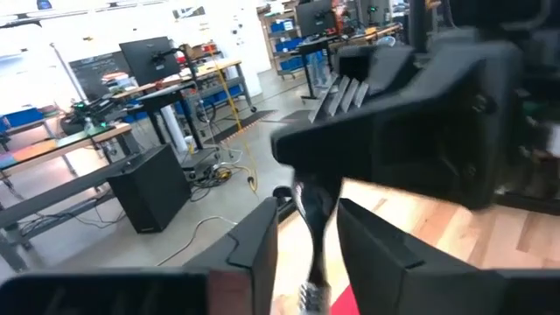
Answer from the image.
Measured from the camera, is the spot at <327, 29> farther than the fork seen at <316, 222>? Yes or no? yes
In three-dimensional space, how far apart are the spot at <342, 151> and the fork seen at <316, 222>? 3 centimeters
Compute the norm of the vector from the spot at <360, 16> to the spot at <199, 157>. 367 centimeters
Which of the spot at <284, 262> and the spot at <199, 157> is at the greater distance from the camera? the spot at <199, 157>
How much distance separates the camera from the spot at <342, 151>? 11 centimeters
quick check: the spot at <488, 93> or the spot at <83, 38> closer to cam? the spot at <488, 93>
